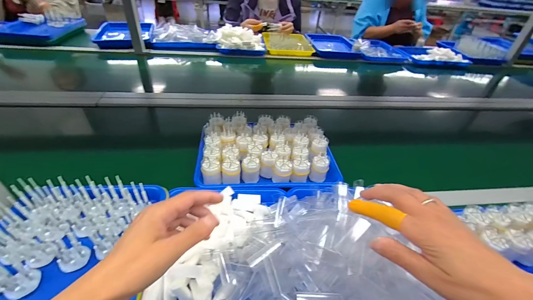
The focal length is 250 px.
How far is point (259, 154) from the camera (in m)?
0.591
